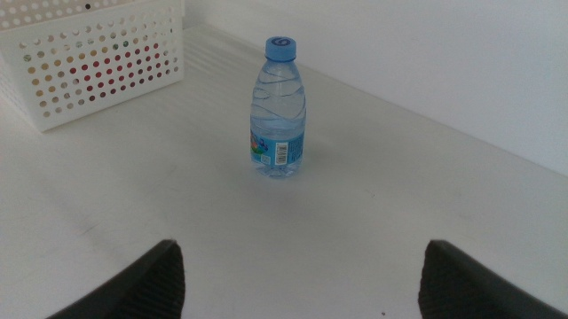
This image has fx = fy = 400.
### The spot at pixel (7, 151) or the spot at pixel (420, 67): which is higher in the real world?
the spot at pixel (420, 67)

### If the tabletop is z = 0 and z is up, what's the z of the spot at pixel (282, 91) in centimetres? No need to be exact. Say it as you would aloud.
twelve centimetres

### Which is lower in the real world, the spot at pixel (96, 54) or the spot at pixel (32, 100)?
the spot at pixel (32, 100)

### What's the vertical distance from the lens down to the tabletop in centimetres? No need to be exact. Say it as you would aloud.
thirty-three centimetres

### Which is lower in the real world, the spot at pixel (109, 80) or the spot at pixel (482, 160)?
the spot at pixel (482, 160)

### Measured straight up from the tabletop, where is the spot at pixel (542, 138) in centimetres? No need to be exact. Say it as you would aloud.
three centimetres

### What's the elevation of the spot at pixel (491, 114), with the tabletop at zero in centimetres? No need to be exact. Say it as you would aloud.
four centimetres

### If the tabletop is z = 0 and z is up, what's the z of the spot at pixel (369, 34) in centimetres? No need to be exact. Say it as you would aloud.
nine centimetres

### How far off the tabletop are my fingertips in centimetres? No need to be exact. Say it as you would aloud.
twenty-three centimetres

